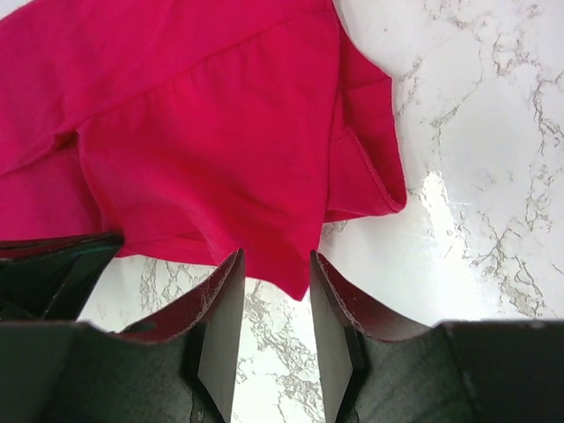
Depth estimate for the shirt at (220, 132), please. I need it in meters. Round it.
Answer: 0.23
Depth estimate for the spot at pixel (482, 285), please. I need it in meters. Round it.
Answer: 0.20
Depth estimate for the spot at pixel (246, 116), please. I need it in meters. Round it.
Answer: 0.22
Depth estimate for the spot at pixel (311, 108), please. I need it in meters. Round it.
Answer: 0.20
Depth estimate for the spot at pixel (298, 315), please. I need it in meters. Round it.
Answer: 0.25
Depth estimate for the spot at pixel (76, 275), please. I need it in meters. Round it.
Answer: 0.24
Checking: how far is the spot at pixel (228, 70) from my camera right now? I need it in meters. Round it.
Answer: 0.22
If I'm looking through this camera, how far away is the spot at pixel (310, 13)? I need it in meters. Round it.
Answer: 0.20
